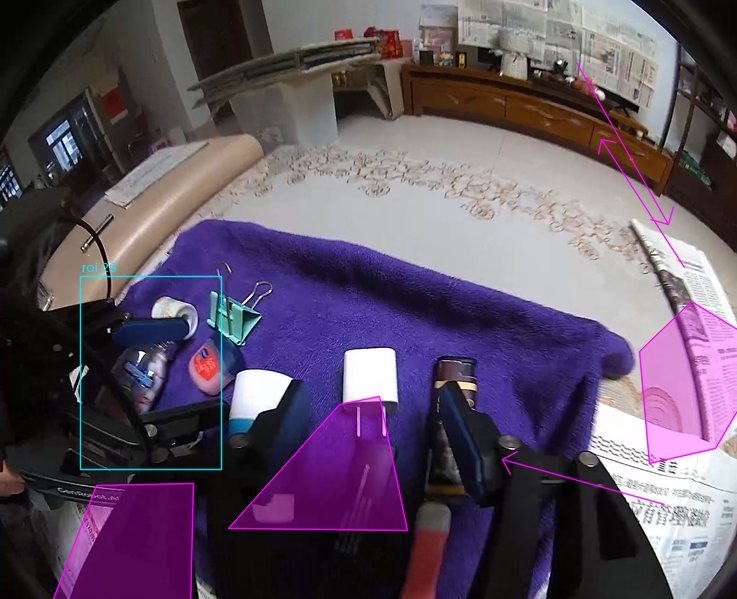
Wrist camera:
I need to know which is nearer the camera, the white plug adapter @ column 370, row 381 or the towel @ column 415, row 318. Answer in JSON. {"estimate": "white plug adapter"}
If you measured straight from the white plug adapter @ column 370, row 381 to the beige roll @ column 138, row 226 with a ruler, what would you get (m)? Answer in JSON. {"estimate_m": 0.361}
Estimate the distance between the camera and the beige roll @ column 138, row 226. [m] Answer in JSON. {"estimate_m": 0.262}
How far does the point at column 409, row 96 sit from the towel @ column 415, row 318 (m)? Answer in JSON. {"estimate_m": 1.926}
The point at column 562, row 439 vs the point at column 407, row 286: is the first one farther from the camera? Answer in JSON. {"estimate": false}
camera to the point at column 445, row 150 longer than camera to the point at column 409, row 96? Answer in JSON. {"estimate": false}
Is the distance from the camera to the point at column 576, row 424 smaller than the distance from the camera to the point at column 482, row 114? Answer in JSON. {"estimate": true}
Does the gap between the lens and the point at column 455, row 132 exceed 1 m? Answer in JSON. {"estimate": true}
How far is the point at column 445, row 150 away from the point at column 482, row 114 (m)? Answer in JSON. {"estimate_m": 0.552}
